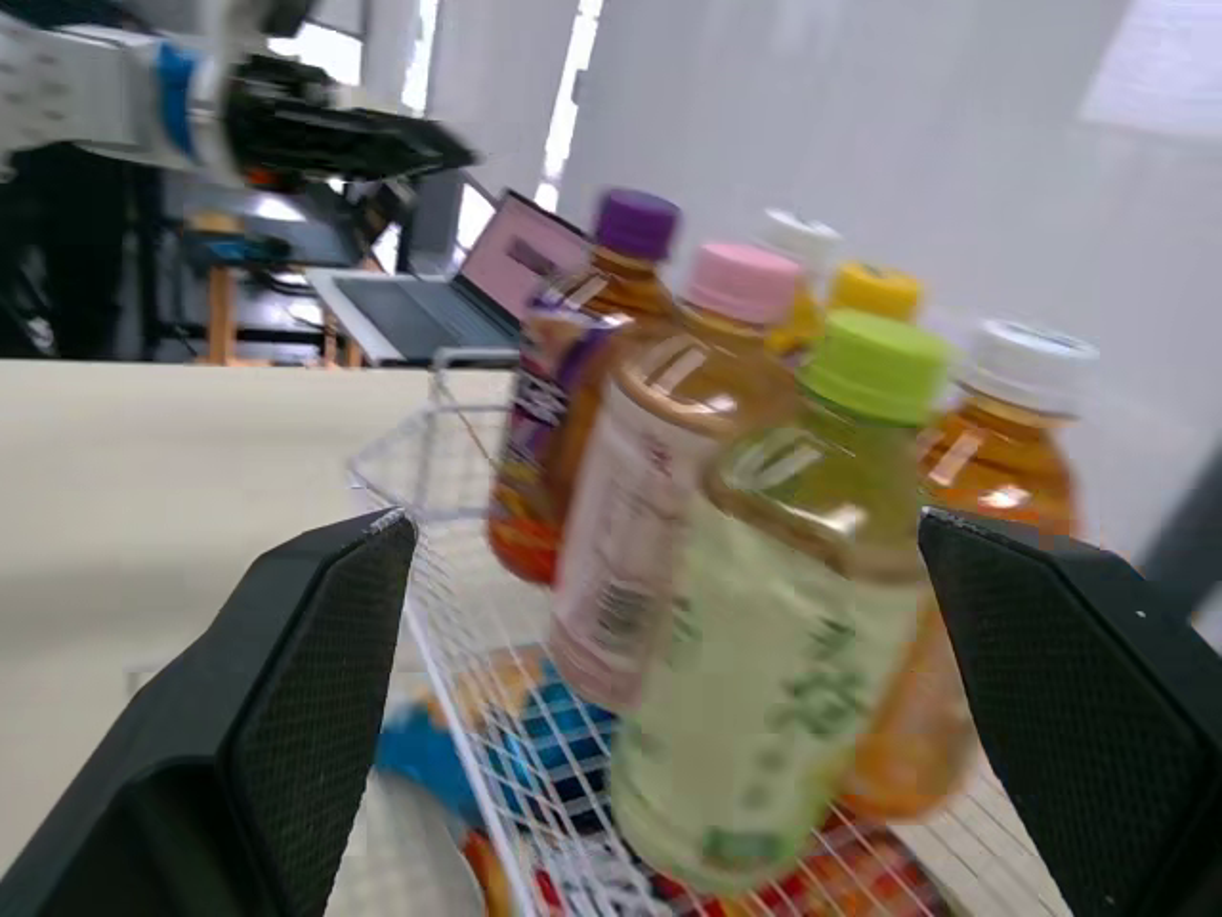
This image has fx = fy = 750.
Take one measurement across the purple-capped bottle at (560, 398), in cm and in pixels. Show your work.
Physical span ≈ 15.7 cm
Endpoints: (493, 549), (652, 195)
Span in the image = √((652 - 493)² + (549 - 195)²) = 388 px
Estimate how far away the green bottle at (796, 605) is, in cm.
18.0
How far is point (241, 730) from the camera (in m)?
0.058
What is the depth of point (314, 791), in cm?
6.8
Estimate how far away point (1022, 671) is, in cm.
7.9
